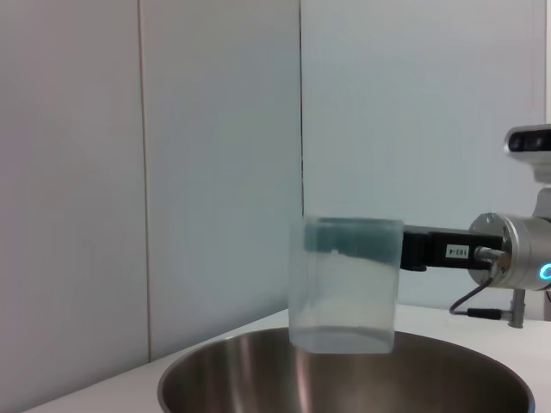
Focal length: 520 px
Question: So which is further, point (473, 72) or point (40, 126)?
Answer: point (473, 72)

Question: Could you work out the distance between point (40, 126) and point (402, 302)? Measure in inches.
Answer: 24.4

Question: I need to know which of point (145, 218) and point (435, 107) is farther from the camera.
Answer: point (435, 107)

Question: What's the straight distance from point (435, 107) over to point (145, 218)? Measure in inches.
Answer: 19.1

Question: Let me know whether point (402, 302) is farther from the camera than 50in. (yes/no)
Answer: No

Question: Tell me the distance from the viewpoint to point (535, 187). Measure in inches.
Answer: 30.0

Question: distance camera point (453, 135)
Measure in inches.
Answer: 32.2

